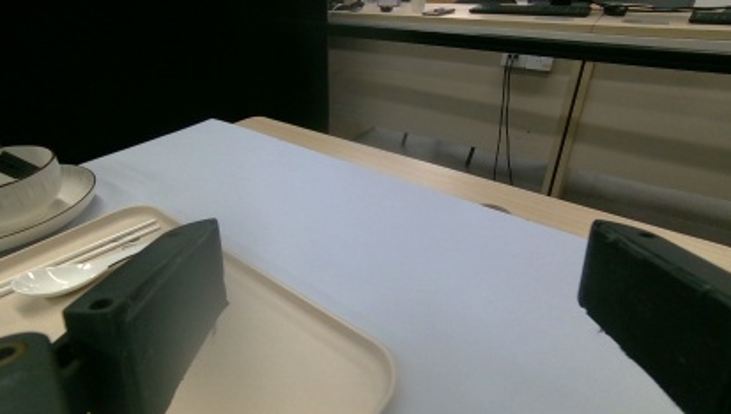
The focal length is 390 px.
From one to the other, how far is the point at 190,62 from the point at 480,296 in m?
1.035

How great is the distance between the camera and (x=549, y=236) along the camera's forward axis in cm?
40.1

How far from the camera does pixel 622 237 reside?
0.081 meters

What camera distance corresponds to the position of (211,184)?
510mm

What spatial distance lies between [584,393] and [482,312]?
0.288 ft

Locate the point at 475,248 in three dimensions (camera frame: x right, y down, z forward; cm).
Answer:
(10.9, 4.2, 38.4)

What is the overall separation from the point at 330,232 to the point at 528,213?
25.0 centimetres

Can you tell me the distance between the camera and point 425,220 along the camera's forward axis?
16.85 inches

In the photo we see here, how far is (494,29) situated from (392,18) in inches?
16.11

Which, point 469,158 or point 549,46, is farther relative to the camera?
point 469,158

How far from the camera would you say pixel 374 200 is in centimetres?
46.7

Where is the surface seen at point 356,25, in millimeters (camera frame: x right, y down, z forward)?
(-33, -674, 1427)

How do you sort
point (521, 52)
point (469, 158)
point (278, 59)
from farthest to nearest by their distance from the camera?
point (469, 158) > point (278, 59) > point (521, 52)

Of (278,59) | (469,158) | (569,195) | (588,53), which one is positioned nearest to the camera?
(588,53)

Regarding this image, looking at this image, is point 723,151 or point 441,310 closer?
point 441,310

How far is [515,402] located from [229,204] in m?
0.365

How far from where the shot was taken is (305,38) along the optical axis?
1.362 m

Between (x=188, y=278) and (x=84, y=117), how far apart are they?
40.98 inches

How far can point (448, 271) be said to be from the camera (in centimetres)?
35.6

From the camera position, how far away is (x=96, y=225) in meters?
0.417

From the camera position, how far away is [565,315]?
0.309 m

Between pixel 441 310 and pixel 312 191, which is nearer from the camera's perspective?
pixel 441 310

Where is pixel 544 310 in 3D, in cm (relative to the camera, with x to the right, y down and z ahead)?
(14.7, 8.5, 31.4)
